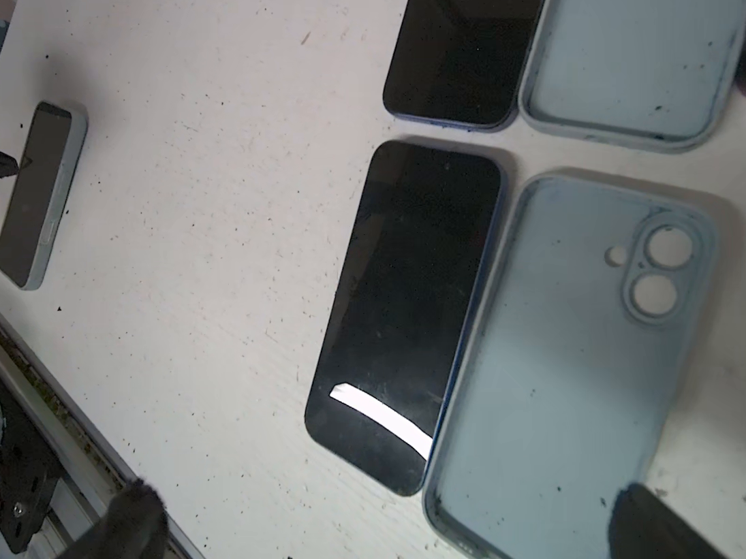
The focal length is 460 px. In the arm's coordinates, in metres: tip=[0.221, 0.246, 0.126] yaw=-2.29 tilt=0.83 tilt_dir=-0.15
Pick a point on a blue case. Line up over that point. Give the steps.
Blue case: at (571, 370)
Where the gripper would land: (524, 426)
Offset right in the image ~ 0.020 m
Offset up in the image ~ 0.021 m
Image right, in the arm's axes = (cos(yaw), sin(yaw)) = (cos(-2.29), sin(-2.29)) = (-0.659, -0.752)
Image up, in the arm's axes = (-sin(yaw), cos(yaw)) = (0.752, -0.659)
Move = offset right * image right + offset up * image up = 0.020 * (-0.659, -0.752) + 0.021 * (0.752, -0.659) = (0.003, -0.029) m
Goal = tip + move = (0.221, 0.246) + (0.003, -0.029) = (0.224, 0.217) m
Length of the move = sqrt(0.003**2 + (-0.029)**2) = 0.029 m
Lined up before moving (within 0.02 m)? 0.029 >= 0.02, so no
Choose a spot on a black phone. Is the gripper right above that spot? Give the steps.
Black phone: at (430, 197)
Where the gripper would land: (524, 426)
Offset right in the image ~ -0.034 m
Offset up in the image ~ 0.094 m
Image right, in the arm's axes = (cos(yaw), sin(yaw)) = (cos(-2.29), sin(-2.29)) = (-0.659, -0.752)
Image up, in the arm's axes = (-sin(yaw), cos(yaw)) = (0.752, -0.659)
Move = offset right * image right + offset up * image up = -0.034 * (-0.659, -0.752) + 0.094 * (0.752, -0.659) = (0.093, -0.036) m
Goal = tip + move = (0.221, 0.246) + (0.093, -0.036) = (0.314, 0.210) m
Length of the move = sqrt(0.093**2 + (-0.036)**2) = 0.100 m
Lined up (within 0.02 m)? 0.100 >= 0.02, so no
